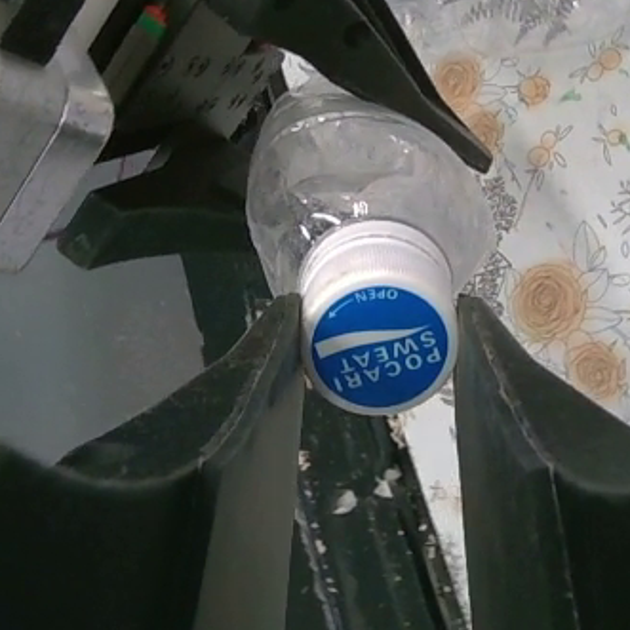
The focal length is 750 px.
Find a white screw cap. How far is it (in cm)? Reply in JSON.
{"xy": [379, 313], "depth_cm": 13.0}
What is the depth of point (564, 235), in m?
0.38
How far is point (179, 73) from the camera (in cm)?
19.2
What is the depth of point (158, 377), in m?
0.56
